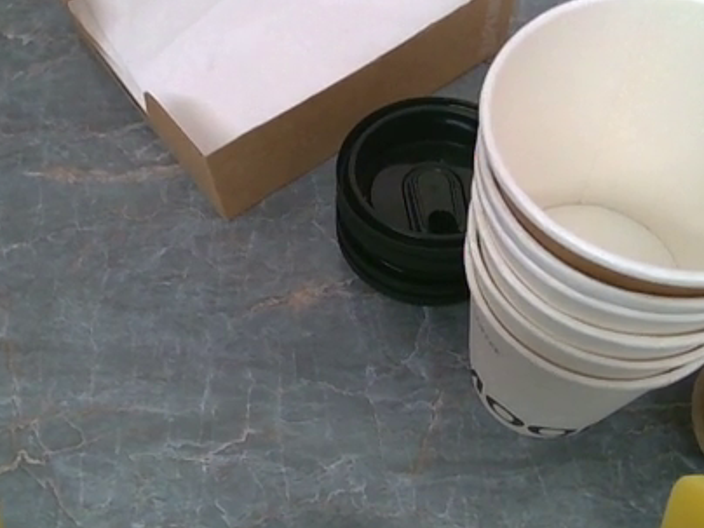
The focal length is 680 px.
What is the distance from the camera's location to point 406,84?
0.374 metres

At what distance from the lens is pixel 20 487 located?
0.304m

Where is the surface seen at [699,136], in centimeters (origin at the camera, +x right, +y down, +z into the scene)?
(10.2, -3.7, 20.2)

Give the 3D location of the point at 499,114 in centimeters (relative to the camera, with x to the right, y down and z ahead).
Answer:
(3.8, -3.8, 17.5)

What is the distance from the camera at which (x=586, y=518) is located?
0.952 feet

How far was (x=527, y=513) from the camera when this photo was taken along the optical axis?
29.2 cm

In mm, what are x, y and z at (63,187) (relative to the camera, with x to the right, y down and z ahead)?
(-166, -44, 384)

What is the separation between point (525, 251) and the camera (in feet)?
0.545

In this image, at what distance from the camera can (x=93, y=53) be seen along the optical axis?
42.7cm

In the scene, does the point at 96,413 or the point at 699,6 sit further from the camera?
the point at 96,413

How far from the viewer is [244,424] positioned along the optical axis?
12.39 inches

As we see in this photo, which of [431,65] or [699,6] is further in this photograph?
[431,65]

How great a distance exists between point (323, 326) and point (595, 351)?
0.169 m

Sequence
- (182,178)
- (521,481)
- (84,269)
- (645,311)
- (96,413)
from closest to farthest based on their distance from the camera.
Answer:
(645,311)
(521,481)
(96,413)
(84,269)
(182,178)

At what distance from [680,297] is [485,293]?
0.212 ft

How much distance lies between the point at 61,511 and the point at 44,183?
0.186 metres

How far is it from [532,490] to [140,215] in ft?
0.799

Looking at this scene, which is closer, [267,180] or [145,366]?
[145,366]

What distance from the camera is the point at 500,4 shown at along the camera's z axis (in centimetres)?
38.2

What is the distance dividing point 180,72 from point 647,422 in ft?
0.996

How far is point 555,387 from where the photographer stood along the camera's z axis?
221mm

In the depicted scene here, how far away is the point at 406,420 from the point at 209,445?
91mm

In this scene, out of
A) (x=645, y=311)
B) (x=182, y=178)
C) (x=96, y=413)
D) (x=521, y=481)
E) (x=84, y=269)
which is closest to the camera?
(x=645, y=311)
